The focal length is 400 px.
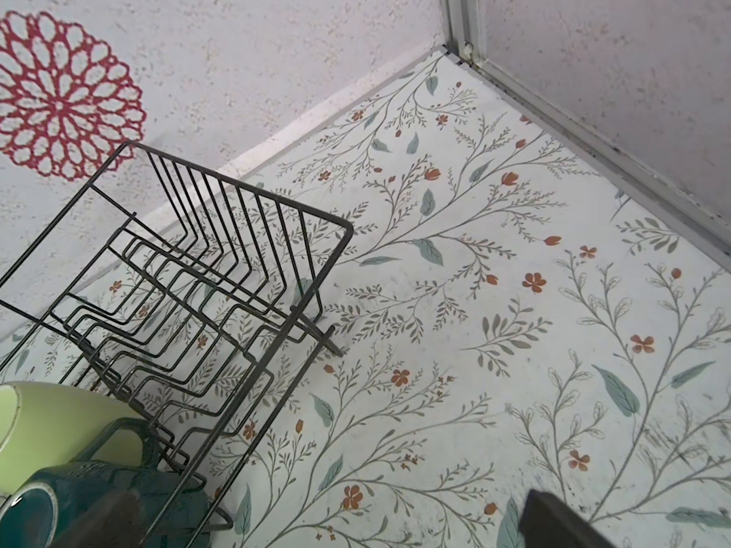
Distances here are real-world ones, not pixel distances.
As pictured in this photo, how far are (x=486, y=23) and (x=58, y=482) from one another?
601 millimetres

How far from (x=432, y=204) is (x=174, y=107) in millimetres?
327

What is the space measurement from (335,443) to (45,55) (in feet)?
1.49

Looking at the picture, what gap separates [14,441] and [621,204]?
0.48 meters

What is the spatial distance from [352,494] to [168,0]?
471 mm

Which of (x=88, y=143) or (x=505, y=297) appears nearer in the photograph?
(x=505, y=297)

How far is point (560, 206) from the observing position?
35.8 centimetres

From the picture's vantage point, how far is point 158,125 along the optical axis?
1.560 feet

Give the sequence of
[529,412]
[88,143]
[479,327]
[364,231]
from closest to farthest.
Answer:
[529,412] < [479,327] < [364,231] < [88,143]

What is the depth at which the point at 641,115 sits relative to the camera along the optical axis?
0.38m

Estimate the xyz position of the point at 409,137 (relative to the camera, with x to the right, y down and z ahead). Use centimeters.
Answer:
(4.7, -14.2, 46.0)

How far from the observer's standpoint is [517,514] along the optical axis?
25.7cm

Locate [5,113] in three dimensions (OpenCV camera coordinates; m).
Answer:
(-0.382, -0.159, 0.398)

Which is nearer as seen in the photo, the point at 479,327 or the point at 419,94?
the point at 479,327

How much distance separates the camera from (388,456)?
0.972 feet

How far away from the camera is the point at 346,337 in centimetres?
35.7

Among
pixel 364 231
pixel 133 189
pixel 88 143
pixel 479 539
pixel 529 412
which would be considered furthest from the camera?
pixel 133 189

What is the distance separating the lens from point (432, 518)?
0.882 feet

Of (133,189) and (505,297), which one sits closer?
(505,297)

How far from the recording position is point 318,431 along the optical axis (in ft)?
1.05

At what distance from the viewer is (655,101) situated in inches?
14.38

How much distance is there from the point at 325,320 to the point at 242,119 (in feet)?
0.97

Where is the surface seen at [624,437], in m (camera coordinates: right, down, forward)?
(0.162, 0.097, 0.263)
